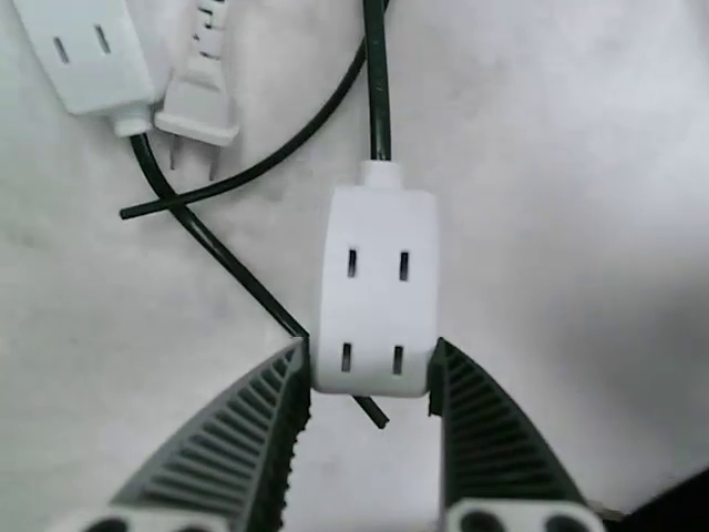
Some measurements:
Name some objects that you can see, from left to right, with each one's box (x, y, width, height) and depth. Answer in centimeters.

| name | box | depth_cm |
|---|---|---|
| black cable | [130, 134, 259, 295] | 15.5 |
| white power plug | [155, 0, 84, 149] | 14.6 |
| white power plug | [312, 161, 127, 236] | 11.6 |
| black cable | [363, 0, 29, 161] | 13.8 |

